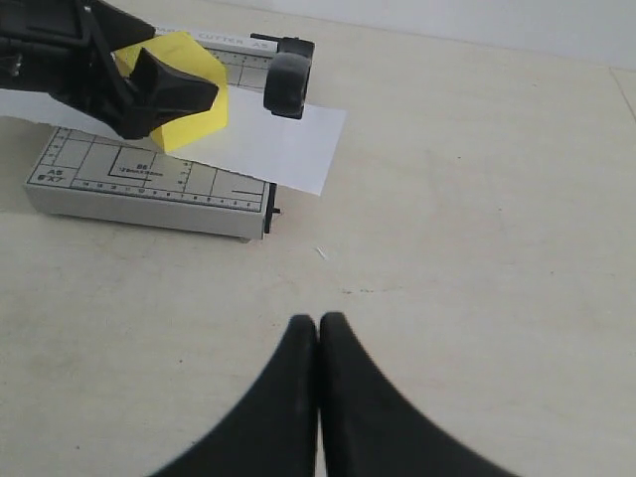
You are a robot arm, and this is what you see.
What distance is the spot at pixel <238, 225> from the camera at? Use a full sentence.
The camera is separated from the spot at pixel <238, 225> by 383 millimetres.

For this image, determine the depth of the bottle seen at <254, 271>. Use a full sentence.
I can't tell, because I don't see any bottle.

What's the range from the camera to the spot at pixel <449, 33>? Use a full sentence.
The camera sees the spot at pixel <449, 33> at a depth of 637 millimetres.

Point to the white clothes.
I can't tell, because I don't see any white clothes.

is there a beige table here
Reply YES or NO.
YES

